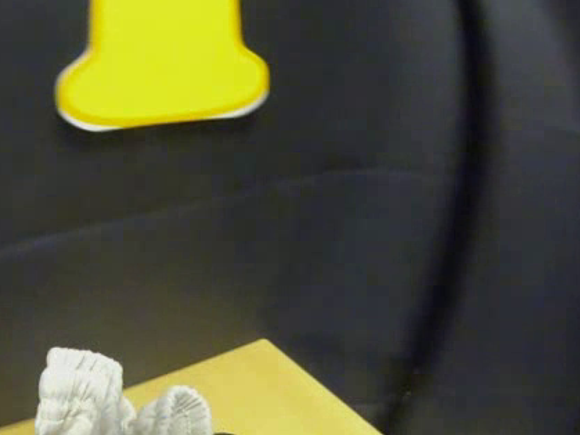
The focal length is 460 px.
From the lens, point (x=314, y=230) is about 60 centimetres away.
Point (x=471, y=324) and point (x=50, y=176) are 66 centimetres apart.
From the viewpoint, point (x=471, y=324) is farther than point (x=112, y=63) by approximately 36 centimetres.
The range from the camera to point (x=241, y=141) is 45 centimetres.
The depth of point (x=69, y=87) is 31 centimetres.
